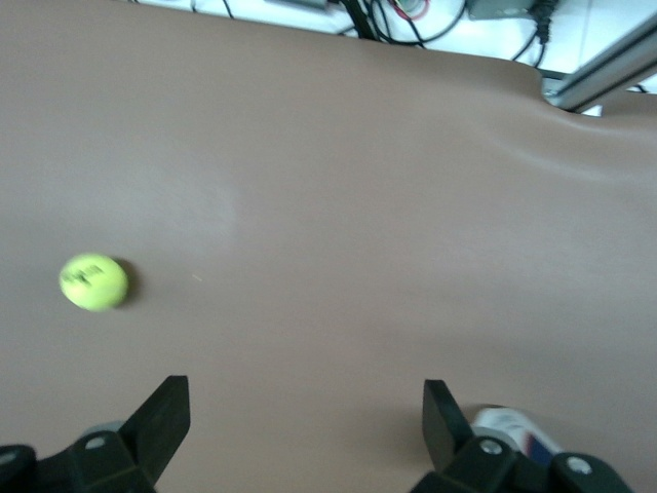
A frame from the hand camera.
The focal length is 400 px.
Question: What's the depth to the spot at (363, 412)?
Answer: 53.4 centimeters.

Question: I'd like the distance from the camera to the spot at (344, 126).
Answer: 53.0 centimeters.

Question: Find the distance between the spot at (490, 291) and the camera.
Answer: 53.2 centimeters.

